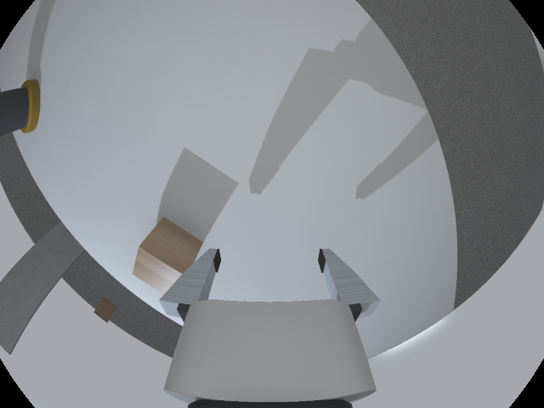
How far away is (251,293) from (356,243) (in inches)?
5.90

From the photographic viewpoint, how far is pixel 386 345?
37.8cm

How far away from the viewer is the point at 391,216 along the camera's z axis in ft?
0.60

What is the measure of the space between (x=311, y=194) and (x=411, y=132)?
4.63 inches

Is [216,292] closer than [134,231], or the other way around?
[134,231]

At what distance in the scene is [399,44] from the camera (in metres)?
0.70

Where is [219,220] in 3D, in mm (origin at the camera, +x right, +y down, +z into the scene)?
(-52, 17, 189)

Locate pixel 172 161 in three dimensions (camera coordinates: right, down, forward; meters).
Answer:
(-0.091, -0.039, 0.161)

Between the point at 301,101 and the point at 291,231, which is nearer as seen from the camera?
the point at 301,101

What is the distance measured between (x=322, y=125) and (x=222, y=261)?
178 mm

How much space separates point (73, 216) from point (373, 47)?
43.9 cm

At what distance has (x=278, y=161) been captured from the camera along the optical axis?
0.16 metres

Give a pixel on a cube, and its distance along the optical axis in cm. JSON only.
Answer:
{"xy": [165, 255], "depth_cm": 15.6}

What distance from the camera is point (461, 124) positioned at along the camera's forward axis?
87.4cm

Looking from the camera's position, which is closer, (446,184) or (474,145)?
(446,184)

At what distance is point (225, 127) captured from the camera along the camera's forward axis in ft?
0.48

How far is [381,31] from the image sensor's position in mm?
102

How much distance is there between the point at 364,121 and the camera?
14.2 centimetres
